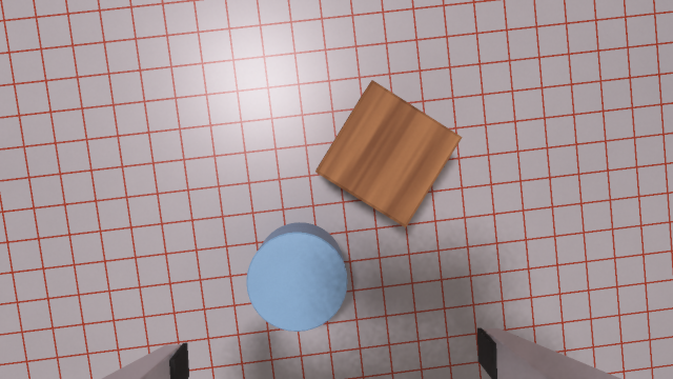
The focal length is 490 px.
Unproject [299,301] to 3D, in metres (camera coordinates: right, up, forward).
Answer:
(-0.019, -0.057, 0.249)

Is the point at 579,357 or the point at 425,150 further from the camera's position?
the point at 579,357

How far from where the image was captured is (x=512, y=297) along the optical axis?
29.3cm

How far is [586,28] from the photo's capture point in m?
0.285

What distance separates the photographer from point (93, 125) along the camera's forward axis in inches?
10.94

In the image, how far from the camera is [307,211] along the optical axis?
11.23 inches

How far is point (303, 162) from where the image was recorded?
0.930 ft

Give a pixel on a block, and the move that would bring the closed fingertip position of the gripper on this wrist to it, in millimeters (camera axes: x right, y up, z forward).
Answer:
(388,154), offset (26, 70, 73)

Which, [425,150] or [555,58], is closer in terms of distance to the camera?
[425,150]

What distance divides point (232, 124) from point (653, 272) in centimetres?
26.7

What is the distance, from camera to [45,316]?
11.16 inches

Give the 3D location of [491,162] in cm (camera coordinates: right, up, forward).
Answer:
(9.2, 1.6, 28.8)

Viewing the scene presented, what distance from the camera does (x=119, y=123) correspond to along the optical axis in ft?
0.913

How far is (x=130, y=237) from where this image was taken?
282 millimetres

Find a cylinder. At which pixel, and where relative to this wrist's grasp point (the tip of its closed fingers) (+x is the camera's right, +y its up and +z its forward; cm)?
(298, 277), offset (-1.9, 0.9, 8.7)

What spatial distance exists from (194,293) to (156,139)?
92mm

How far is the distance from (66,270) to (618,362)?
335 millimetres

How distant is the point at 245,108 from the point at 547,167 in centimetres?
18.1
